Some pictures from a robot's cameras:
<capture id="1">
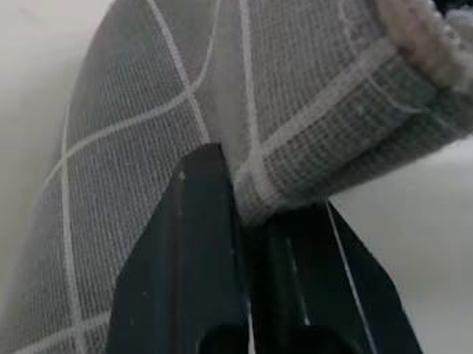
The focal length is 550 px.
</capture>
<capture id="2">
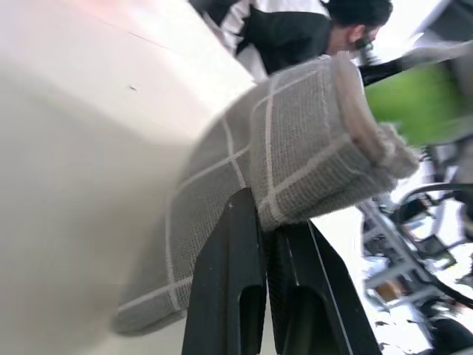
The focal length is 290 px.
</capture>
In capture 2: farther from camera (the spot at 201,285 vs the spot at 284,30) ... The spot at 284,30
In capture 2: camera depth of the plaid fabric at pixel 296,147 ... 7cm
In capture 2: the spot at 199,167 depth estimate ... 13cm
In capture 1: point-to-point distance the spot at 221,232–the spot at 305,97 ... 2cm
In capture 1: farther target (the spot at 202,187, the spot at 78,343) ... The spot at 78,343
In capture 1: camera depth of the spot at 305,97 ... 7cm
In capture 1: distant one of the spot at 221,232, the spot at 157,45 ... The spot at 157,45
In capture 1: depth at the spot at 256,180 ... 7cm
